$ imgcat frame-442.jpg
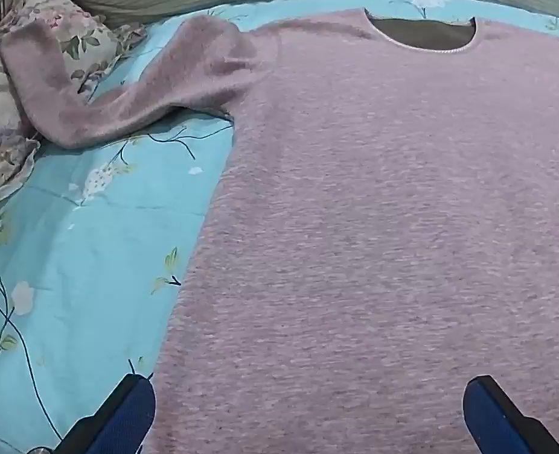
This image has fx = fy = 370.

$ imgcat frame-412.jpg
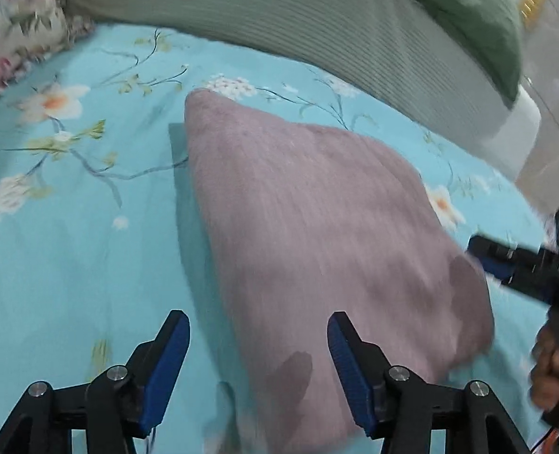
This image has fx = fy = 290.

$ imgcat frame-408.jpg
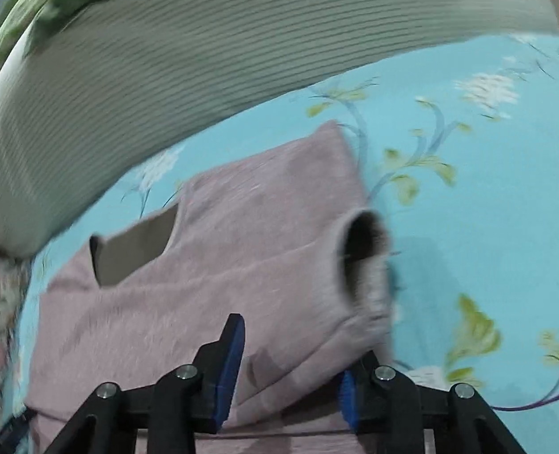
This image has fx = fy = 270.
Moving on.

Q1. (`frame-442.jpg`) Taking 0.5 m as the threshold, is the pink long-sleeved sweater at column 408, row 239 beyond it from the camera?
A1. no

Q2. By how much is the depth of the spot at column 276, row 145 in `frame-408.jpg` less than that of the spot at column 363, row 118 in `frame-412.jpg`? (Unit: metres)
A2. 0.198 m

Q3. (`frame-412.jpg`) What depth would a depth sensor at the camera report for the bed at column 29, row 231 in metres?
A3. 0.147 m

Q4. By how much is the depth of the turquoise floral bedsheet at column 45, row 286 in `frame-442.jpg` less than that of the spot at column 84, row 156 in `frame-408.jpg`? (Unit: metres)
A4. 0.091 m

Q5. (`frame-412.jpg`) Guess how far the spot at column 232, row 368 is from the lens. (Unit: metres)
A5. 0.152 m

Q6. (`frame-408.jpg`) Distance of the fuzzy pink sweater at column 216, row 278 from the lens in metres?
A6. 0.192 m

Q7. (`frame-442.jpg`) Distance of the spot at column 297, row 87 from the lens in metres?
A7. 0.367 m

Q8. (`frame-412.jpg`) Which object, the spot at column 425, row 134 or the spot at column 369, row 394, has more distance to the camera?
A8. the spot at column 425, row 134

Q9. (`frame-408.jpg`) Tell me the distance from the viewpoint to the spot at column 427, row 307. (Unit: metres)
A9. 0.124 m

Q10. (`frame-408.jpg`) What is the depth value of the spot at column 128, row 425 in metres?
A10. 0.055 m

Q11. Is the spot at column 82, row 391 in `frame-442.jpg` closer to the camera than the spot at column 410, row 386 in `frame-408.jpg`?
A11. no

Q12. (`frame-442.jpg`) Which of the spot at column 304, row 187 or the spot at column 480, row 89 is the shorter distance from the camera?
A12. the spot at column 304, row 187

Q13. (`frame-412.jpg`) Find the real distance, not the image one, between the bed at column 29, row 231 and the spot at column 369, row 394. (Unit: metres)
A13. 0.218 m

